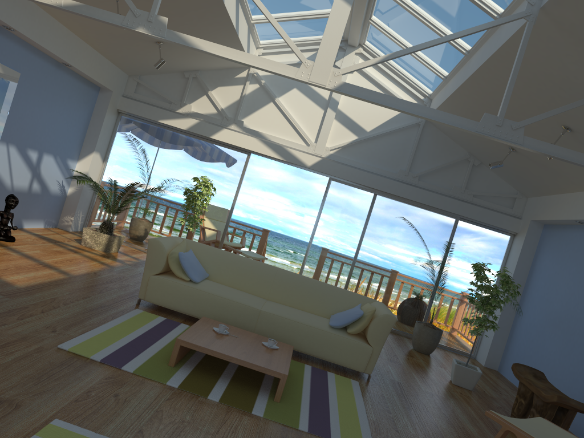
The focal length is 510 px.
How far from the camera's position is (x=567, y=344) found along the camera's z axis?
5.70 meters

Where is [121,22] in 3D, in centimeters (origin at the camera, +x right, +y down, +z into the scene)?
(-131, -151, 389)

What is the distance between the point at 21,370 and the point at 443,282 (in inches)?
218

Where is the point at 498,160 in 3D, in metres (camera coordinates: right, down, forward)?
(2.89, -0.82, 7.07)

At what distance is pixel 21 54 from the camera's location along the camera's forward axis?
5.65 m

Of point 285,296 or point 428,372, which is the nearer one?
point 285,296

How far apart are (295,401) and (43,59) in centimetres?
504

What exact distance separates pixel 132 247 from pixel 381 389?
16.1 ft

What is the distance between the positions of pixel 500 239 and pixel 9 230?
21.8 ft

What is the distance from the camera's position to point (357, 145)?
7.77 meters

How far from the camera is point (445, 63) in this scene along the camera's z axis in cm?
638

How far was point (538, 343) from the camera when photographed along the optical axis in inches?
250

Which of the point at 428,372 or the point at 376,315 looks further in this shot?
the point at 428,372

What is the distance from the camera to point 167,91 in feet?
26.0

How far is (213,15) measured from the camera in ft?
19.3

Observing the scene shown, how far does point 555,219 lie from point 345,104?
3.37 m

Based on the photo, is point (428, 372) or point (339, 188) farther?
point (339, 188)

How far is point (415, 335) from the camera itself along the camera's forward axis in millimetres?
6810

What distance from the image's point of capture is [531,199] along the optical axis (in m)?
7.43

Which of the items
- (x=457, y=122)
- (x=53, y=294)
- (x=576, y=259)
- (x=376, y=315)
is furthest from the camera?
(x=576, y=259)

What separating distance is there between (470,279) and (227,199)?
12.9 ft

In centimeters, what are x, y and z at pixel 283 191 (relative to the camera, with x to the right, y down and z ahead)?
(-24, -79, 1437)

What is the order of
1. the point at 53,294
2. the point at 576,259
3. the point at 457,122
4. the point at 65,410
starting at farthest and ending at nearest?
1. the point at 576,259
2. the point at 53,294
3. the point at 457,122
4. the point at 65,410
